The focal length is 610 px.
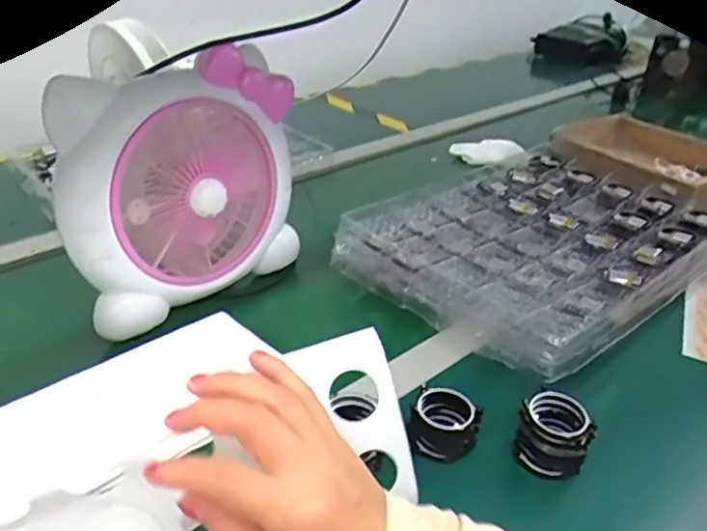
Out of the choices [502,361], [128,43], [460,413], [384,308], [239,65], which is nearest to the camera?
[460,413]

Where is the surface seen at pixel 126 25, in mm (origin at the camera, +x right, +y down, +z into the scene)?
(-467, -494, 1252)

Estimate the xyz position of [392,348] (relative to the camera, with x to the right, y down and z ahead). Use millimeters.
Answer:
(46, 98, 725)

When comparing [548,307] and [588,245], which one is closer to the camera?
[548,307]

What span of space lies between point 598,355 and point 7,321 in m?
0.696

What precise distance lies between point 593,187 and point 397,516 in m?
0.726

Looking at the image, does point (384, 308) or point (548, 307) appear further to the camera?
point (384, 308)

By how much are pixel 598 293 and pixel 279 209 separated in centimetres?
36.6

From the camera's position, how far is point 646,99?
72.43 inches

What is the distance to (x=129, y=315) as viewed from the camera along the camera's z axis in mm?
607

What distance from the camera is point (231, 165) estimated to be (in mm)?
677

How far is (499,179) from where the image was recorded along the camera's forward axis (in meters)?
0.900

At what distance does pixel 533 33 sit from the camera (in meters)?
2.064

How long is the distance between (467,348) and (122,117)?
396 mm

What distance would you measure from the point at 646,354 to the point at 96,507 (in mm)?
519

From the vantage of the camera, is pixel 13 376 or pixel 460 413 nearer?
pixel 460 413

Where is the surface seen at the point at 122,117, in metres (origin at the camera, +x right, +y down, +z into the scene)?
(-0.212, -0.136, 0.558)

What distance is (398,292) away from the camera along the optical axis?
0.655 meters

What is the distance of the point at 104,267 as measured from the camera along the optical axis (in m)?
0.574

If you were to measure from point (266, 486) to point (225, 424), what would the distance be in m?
0.034

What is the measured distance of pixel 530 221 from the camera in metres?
0.798

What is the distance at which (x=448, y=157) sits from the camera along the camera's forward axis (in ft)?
3.720

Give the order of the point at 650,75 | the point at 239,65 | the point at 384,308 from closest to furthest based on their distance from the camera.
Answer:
the point at 239,65 < the point at 384,308 < the point at 650,75
